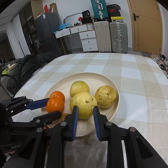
I'm trying to figure out if the black jacket located at 29,67 or the checked tablecloth located at 139,90 is closer to the camera. Which? Answer: The checked tablecloth
Give the depth of point 32,58 relative to the camera. I need it in cm. Answer: 76.8 cm
Point 123,42 nearer to the lens than point 103,78? Answer: No
Estimate the distance that separates the checked tablecloth located at 139,90 and point 123,42. I need it in cm. Answer: 126.5 cm
how far the black jacket located at 29,67 from point 136,66
I need it in cm. Answer: 89.3 cm
What's the range from the camera to point 83,64? I need it in cm. Answer: 39.7 cm
Find the distance between point 77,156 and the camera. I need it in cm. Answer: 10.4 cm
